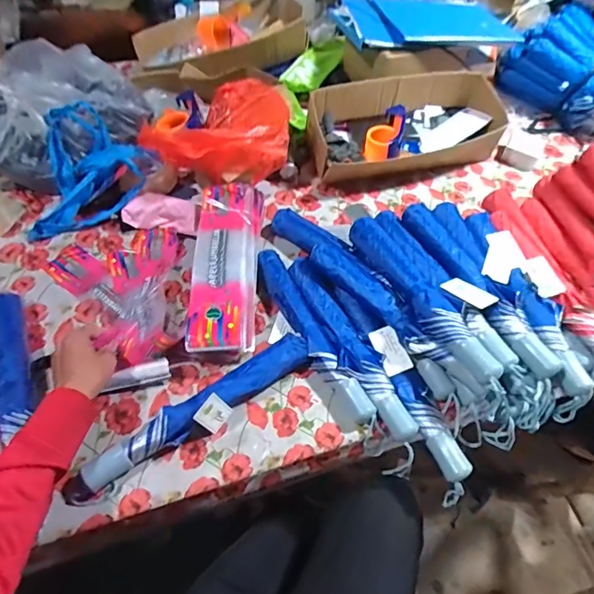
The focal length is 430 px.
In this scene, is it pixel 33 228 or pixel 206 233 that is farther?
pixel 33 228

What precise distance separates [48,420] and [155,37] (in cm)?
98.0

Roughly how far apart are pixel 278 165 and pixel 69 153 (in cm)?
39.6

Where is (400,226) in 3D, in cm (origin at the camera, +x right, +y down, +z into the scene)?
(17.7, -12.1, 73.8)

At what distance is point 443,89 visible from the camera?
1.002 m

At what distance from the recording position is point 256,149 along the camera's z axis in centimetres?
82.3

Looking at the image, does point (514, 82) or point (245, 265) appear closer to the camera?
point (245, 265)

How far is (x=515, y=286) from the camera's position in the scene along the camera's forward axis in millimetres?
681

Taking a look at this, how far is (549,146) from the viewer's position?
1.042 metres

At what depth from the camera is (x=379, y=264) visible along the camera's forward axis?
0.696 meters

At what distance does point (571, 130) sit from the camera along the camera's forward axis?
1062 millimetres

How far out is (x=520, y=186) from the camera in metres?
0.959

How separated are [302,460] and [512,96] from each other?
1.068 metres

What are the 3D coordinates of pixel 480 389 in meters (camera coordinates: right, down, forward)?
(0.242, 0.122, 0.571)

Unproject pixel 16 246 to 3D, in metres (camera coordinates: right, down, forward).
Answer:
(-0.518, -0.093, 0.797)

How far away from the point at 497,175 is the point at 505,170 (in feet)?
0.097

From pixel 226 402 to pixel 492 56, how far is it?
110.5 centimetres

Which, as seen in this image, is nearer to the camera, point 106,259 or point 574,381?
point 574,381

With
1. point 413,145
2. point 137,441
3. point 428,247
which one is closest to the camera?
point 137,441

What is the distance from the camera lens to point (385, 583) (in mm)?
544

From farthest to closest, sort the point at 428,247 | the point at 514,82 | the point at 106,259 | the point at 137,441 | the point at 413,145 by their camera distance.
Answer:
the point at 514,82, the point at 413,145, the point at 106,259, the point at 428,247, the point at 137,441

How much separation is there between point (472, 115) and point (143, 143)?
73.9cm

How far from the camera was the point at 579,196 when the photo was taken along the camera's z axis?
2.397 feet
